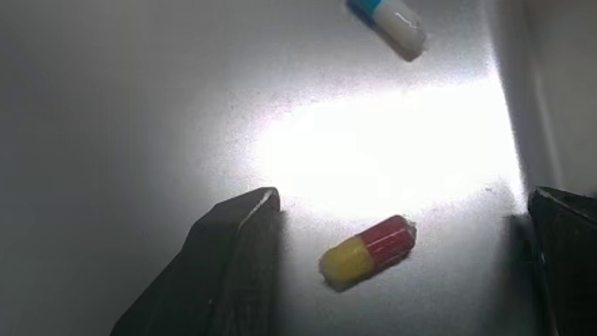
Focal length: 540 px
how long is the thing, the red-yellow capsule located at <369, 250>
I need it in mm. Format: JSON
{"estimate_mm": 20}
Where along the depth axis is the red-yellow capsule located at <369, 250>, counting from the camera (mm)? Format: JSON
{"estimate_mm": 102}
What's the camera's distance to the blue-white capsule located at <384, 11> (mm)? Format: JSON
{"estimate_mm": 117}
